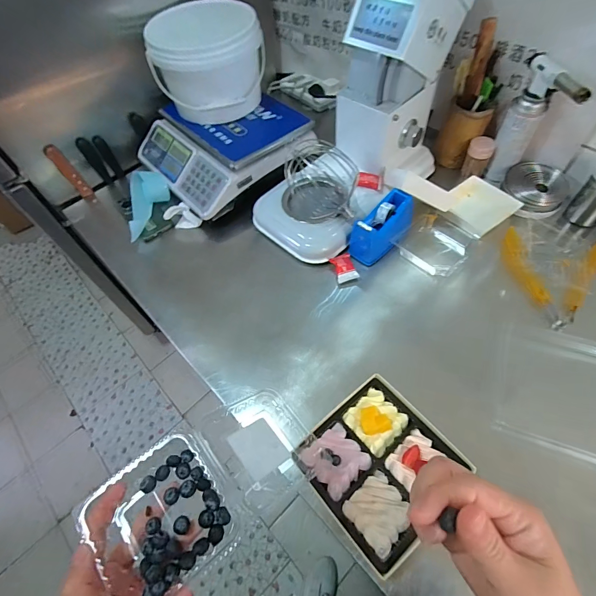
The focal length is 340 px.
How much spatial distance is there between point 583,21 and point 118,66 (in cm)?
90.1

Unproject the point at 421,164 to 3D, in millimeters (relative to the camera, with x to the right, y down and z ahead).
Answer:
(278, -300, 764)

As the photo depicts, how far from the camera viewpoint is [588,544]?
424mm

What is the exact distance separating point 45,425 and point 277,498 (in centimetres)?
94.0

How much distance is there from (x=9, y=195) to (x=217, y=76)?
0.544 metres

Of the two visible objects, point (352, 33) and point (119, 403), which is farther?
point (119, 403)

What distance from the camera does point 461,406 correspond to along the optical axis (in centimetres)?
55.2

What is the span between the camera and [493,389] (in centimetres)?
52.9

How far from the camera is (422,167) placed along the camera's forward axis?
2.497ft

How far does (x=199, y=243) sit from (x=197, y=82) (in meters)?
0.354

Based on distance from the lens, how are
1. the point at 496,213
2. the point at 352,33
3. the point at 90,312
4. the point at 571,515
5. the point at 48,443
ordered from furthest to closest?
1. the point at 90,312
2. the point at 48,443
3. the point at 496,213
4. the point at 352,33
5. the point at 571,515

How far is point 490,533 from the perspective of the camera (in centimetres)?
18.8

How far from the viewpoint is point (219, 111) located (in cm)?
75.5

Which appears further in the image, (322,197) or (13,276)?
(13,276)

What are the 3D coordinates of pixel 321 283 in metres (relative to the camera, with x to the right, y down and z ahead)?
(0.047, -0.028, 0.678)

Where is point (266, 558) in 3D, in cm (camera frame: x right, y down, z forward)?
(-9.8, 80.8, 105.3)

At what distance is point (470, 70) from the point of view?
660mm

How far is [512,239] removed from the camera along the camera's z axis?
2.162 ft

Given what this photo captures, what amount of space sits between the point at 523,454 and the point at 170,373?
123.3 cm

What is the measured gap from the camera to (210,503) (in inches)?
11.13

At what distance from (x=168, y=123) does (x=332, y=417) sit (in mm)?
768

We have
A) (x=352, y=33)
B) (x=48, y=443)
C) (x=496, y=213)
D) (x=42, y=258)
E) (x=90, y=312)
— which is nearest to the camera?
(x=352, y=33)

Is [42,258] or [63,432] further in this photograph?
[42,258]
